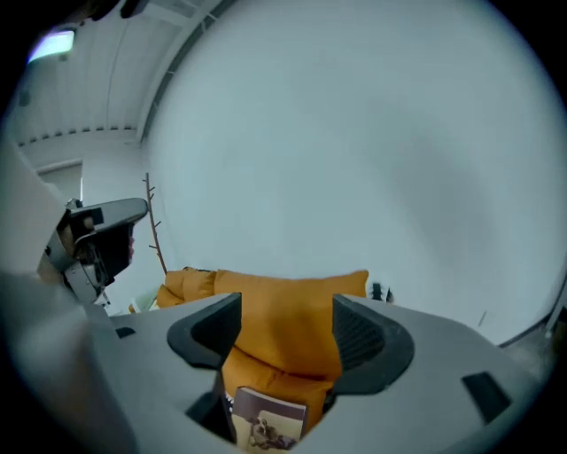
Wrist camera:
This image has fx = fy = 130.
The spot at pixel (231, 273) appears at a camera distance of 51.6 centimetres.
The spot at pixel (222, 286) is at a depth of 46.2 centimetres.
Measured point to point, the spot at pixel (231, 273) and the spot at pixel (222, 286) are 6.8 centimetres apart.
